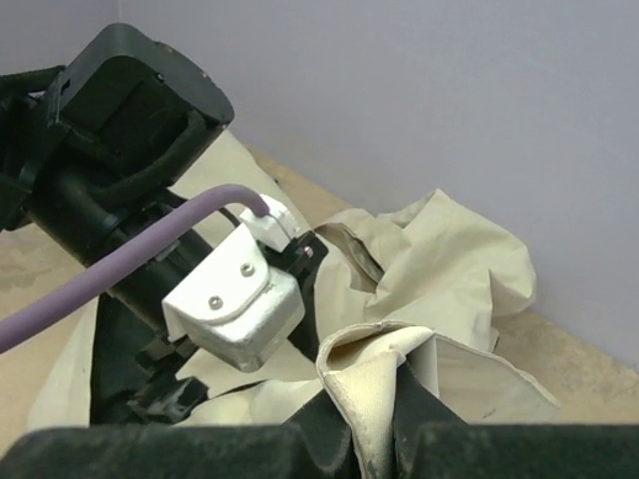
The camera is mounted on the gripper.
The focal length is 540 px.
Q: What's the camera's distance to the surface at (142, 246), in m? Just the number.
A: 0.200
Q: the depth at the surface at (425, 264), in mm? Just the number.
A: 563
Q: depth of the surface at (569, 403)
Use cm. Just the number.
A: 57.6
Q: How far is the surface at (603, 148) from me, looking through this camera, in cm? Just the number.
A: 51.0
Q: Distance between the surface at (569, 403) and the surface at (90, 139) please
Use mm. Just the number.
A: 552
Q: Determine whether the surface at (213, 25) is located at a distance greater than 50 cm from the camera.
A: Yep.
